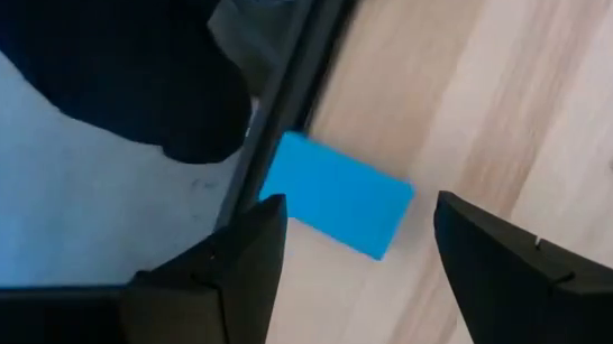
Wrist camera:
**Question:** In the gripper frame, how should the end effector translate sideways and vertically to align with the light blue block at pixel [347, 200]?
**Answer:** left 3 mm, then down 21 mm

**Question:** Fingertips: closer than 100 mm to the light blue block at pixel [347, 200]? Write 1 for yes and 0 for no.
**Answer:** 1

